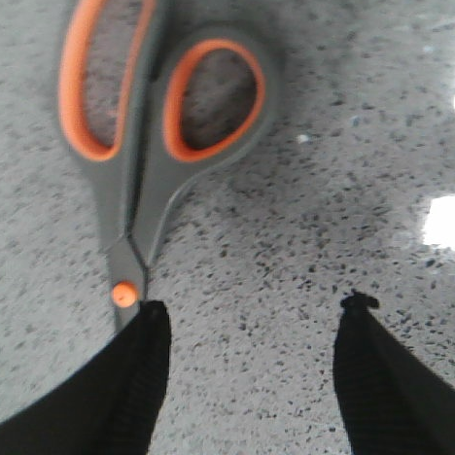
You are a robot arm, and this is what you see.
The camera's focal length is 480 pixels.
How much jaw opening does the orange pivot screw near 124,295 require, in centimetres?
About 1.1 centimetres.
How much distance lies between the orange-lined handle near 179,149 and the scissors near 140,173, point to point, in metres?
About 0.019 metres.
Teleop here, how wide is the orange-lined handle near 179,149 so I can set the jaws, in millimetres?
About 33 millimetres.
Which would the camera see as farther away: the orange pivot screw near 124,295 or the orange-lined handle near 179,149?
The orange pivot screw.
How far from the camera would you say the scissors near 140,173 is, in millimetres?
About 175 millimetres.
